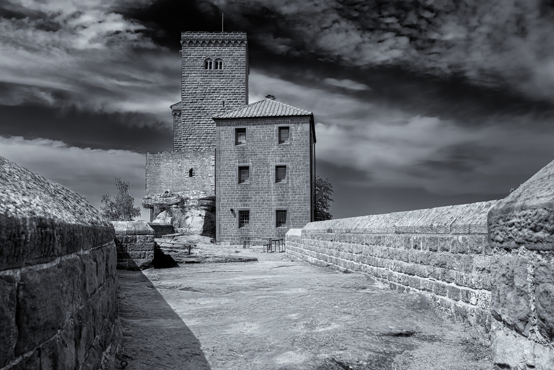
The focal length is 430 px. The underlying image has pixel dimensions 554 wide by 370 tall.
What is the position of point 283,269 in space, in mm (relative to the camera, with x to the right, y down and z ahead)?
(167, 2158, 10853)

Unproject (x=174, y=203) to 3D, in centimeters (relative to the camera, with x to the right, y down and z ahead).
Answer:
(-795, 142, 3307)

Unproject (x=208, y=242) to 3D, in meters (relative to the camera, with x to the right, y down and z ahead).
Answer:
(-4.50, 3.80, 27.98)

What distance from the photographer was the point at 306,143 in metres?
28.2

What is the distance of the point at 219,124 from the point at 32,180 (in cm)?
2679

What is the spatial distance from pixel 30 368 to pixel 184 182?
32548 millimetres

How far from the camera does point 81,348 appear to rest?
7.76ft

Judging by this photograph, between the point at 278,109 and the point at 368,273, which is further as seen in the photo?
the point at 278,109

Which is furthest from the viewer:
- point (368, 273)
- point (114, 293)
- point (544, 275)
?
point (368, 273)

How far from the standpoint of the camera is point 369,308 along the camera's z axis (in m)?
5.22

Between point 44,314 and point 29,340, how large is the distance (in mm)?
152

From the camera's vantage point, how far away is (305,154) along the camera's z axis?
92.3 feet

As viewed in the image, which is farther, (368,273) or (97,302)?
(368,273)

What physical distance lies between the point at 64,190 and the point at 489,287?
413 centimetres

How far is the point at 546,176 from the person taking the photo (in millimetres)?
1869

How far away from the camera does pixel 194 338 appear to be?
447 centimetres

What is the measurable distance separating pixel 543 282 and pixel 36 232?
2.01 m

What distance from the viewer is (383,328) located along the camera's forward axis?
4485 mm

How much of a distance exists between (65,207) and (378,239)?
6146 mm

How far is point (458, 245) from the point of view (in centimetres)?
500

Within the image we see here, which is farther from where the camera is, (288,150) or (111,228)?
(288,150)

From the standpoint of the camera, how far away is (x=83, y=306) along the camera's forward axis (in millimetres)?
2484

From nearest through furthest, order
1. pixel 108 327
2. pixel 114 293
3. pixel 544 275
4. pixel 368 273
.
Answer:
pixel 544 275 < pixel 108 327 < pixel 114 293 < pixel 368 273
